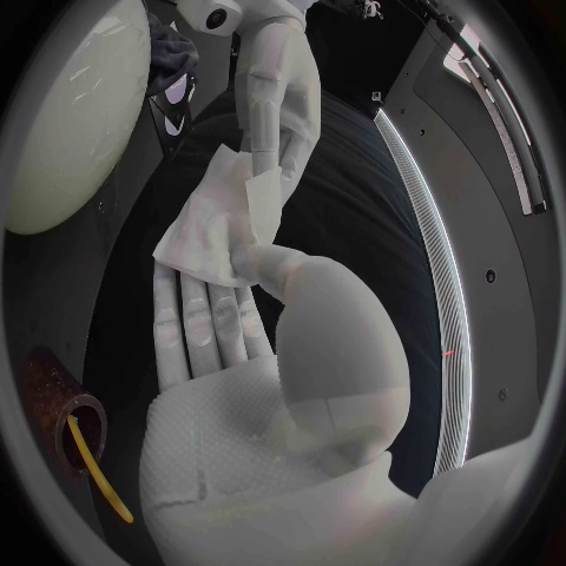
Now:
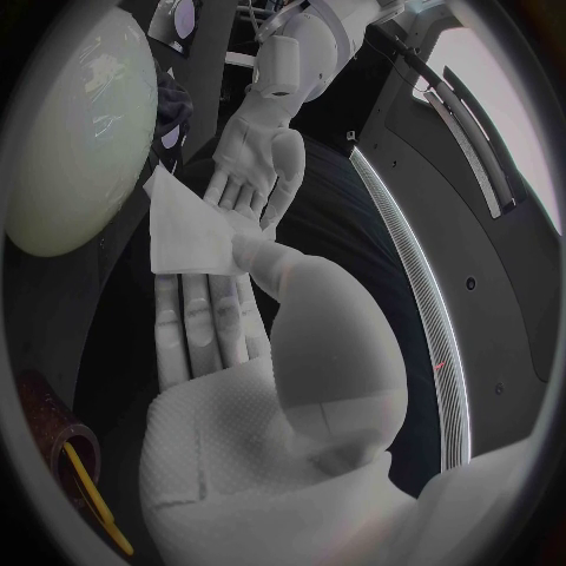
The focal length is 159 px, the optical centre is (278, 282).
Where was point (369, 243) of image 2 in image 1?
[390, 212]
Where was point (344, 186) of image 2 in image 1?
[367, 149]
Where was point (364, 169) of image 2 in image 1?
[390, 133]
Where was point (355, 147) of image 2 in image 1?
[380, 109]
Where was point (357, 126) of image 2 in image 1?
[384, 88]
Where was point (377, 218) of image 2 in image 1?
[400, 187]
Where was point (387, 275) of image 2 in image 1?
[406, 248]
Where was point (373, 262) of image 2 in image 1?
[393, 232]
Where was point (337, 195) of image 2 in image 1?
[359, 157]
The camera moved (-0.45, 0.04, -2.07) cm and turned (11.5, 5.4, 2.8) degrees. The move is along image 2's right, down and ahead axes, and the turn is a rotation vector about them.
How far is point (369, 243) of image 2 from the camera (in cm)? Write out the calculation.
Match in image 1: (390, 212)
Lens distortion: too large to triangulate
Estimated depth ~ 111.5 cm
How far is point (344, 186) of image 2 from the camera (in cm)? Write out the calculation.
Match in image 1: (367, 149)
Lens distortion: too large to triangulate
Estimated depth ~ 144.1 cm
